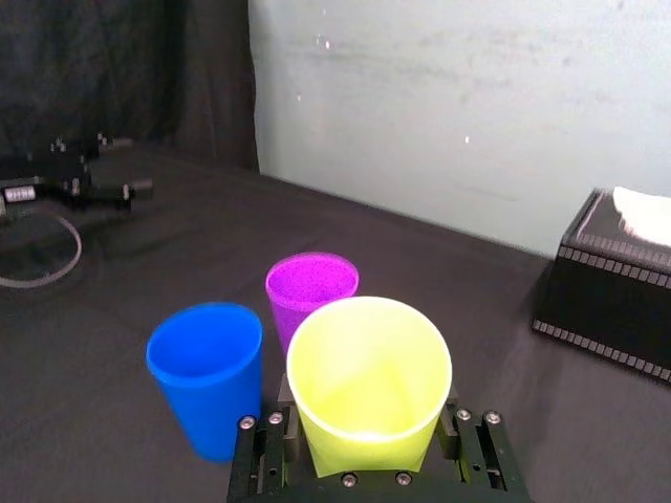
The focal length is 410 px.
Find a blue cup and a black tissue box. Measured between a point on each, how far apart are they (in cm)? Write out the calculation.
Blue cup: at (203, 351), depth ~ 26.9 cm
Black tissue box: at (604, 301), depth ~ 30.7 cm
Gap in the image plane ~ 28.9 cm
Depth gap = 30.7 - 26.9 = 3.8 cm
Distance = sqrt(gap in the image plane**2 + depth gap**2) = sqrt(28.9**2 + 3.8**2) = 29.1 cm
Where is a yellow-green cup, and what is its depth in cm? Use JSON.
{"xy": [369, 364], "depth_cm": 18.1}
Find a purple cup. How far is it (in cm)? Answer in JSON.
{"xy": [304, 282], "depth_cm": 31.8}
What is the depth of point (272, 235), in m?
0.511
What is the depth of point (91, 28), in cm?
71.9
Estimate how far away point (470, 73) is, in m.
0.682
